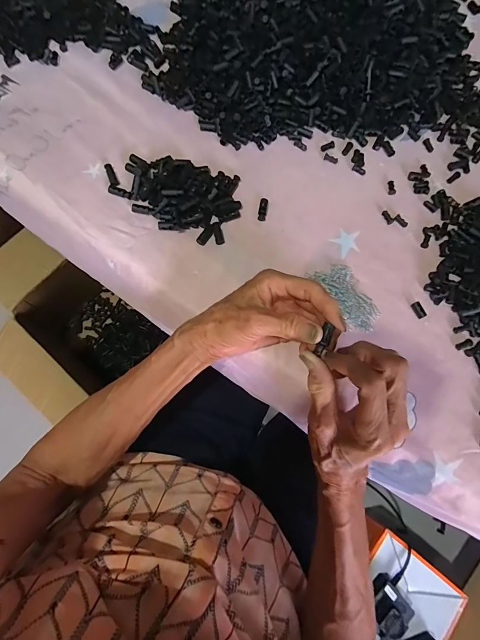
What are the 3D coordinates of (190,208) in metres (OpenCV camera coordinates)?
(-0.053, -0.122, 0.366)

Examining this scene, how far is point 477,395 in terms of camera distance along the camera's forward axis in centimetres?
34.6

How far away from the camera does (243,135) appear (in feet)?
1.328

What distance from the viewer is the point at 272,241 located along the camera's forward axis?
373 mm

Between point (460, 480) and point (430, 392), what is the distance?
0.084 metres

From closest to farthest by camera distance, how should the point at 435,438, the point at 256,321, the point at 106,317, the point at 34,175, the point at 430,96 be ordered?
1. the point at 256,321
2. the point at 435,438
3. the point at 34,175
4. the point at 430,96
5. the point at 106,317

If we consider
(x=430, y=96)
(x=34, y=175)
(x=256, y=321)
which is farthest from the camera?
(x=430, y=96)

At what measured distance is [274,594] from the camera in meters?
0.321

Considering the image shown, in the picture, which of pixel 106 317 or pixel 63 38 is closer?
pixel 63 38

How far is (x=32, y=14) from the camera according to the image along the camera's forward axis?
423 millimetres

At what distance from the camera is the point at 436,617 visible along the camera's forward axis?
0.656m

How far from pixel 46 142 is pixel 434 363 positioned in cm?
49.8

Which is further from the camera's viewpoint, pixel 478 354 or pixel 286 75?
pixel 286 75

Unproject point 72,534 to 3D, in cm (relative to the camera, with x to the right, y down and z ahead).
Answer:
(-15.6, 19.9, 31.4)

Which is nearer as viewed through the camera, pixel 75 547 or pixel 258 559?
pixel 75 547

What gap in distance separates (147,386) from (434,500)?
304mm

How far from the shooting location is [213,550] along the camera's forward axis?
29.2 cm

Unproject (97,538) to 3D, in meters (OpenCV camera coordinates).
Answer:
(-0.128, 0.195, 0.301)

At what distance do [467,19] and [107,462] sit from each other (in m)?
0.742

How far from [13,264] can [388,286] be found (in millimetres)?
730

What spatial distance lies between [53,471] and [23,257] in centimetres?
55.3

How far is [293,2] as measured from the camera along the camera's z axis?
0.405 metres

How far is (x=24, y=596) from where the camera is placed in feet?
0.772
